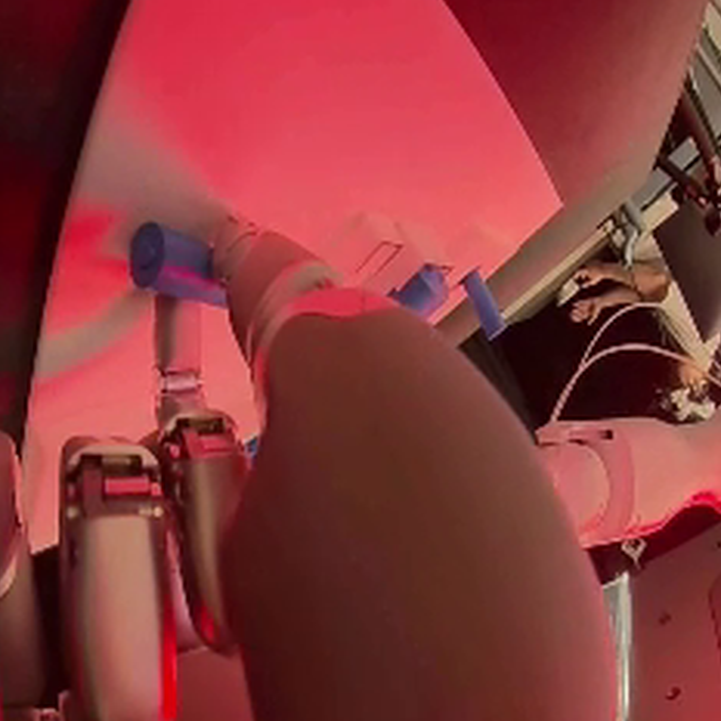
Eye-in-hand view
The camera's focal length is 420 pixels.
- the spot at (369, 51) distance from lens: 10 cm
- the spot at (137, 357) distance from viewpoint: 14 cm
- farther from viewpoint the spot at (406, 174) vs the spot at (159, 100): The spot at (406, 174)
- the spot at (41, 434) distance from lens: 13 cm
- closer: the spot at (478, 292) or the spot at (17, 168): The spot at (17, 168)
